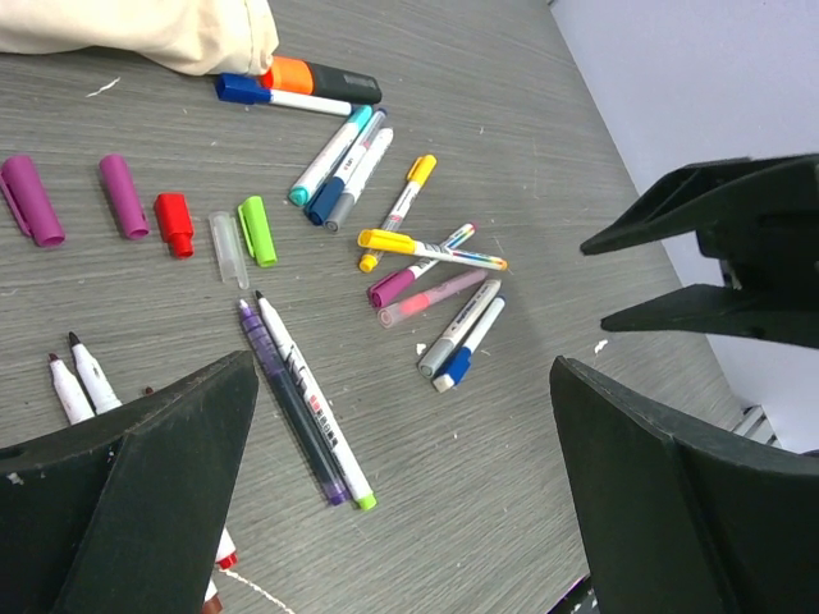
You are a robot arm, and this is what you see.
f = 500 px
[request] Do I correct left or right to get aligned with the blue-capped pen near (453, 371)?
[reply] Right
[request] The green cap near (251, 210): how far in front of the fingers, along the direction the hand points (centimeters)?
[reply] Approximately 14.6 cm
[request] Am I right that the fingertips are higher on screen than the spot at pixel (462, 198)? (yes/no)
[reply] No
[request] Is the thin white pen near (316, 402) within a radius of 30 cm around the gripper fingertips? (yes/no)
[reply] Yes
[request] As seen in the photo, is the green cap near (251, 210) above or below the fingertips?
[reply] Above
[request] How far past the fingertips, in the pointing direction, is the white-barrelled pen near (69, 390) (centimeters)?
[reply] Approximately 2.1 cm
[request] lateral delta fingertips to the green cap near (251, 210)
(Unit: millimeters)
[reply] Left 90 mm
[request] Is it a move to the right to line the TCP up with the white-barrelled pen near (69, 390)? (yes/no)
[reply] No
